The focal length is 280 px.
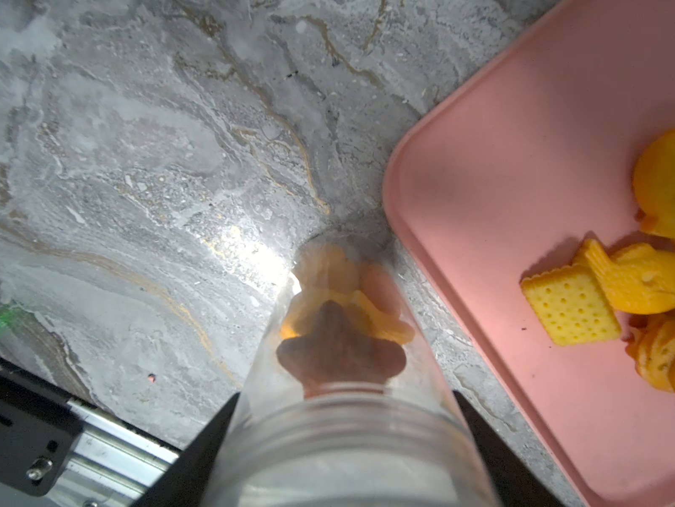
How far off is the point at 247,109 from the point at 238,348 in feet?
0.436

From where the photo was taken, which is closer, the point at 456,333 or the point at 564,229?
the point at 564,229

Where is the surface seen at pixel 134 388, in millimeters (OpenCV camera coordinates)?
(-137, 85, 199)

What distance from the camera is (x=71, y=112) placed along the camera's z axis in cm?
14.8

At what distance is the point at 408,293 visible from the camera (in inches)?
6.69

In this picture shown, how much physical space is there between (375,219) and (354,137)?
4.2 cm

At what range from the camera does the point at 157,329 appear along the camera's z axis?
184 mm

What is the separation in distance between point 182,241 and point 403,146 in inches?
5.23

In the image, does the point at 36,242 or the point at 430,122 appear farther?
the point at 36,242

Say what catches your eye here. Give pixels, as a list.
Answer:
- clear jar [341,442]

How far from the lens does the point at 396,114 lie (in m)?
0.141

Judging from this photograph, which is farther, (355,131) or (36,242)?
(36,242)

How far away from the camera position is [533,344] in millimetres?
174

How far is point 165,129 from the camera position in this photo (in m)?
0.149

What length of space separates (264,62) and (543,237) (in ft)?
0.559

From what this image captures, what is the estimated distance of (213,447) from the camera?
7.3 cm

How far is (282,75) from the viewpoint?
0.456 ft

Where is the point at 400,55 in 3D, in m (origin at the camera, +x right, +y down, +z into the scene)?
(0.030, -0.089, 0.134)
